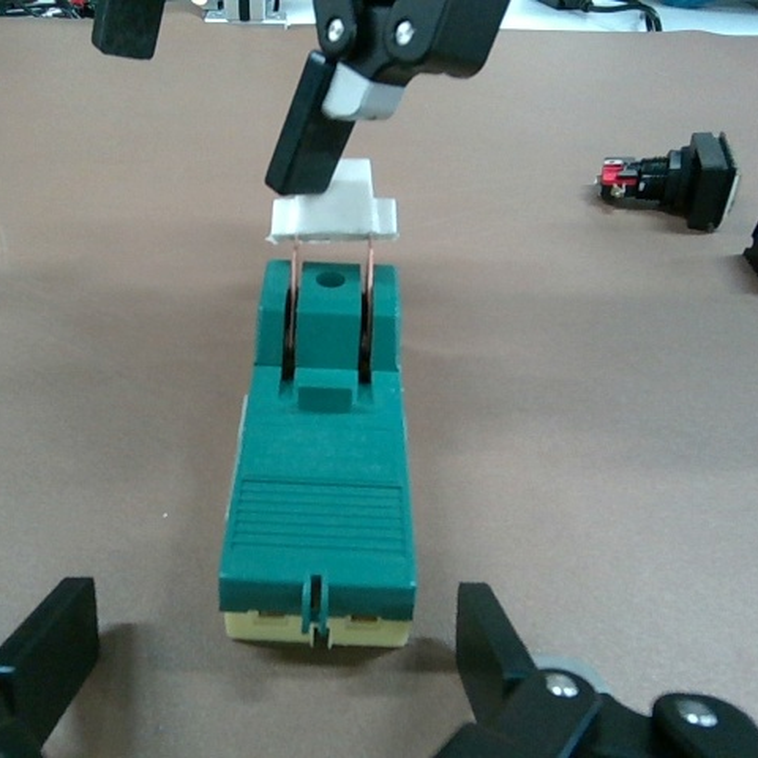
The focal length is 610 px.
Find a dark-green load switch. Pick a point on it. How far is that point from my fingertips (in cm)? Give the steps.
Where the fingertips would meet: pixel (277, 617), depth ≈ 16.4 cm
Dark-green load switch: pixel (321, 476), depth ≈ 14.6 cm
Ahead = object depth - fingertip depth = 14.6 - 16.4 = -1.8 cm
Right of the fingertips ≈ 1.2 cm
Down from the fingertips ≈ -4.1 cm
Total distance = √(ahead² + right² + down²) = √((-1.8)² + 1.2² + (-4.1)²) = 4.6 cm
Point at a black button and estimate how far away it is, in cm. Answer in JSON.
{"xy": [671, 171], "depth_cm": 32.0}
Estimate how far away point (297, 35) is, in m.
0.576
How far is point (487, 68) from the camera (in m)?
0.515
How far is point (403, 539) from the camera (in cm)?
13.4
